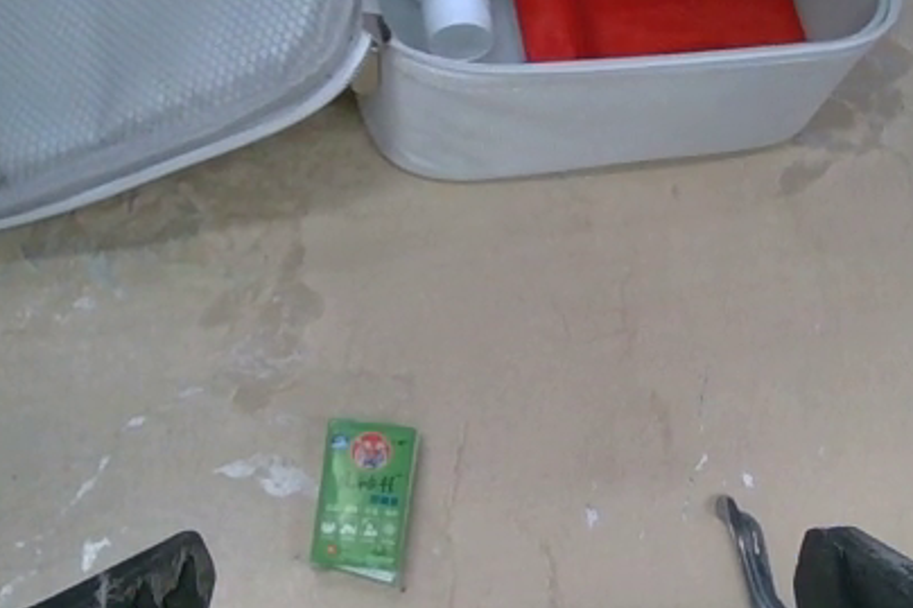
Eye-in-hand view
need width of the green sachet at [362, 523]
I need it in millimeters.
around 34 mm
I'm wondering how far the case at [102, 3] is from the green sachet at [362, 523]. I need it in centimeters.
around 21.3 cm
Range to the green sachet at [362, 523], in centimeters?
around 36.3 cm
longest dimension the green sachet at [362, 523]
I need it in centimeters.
around 5.7 cm
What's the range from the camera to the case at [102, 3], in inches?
around 13.9 in
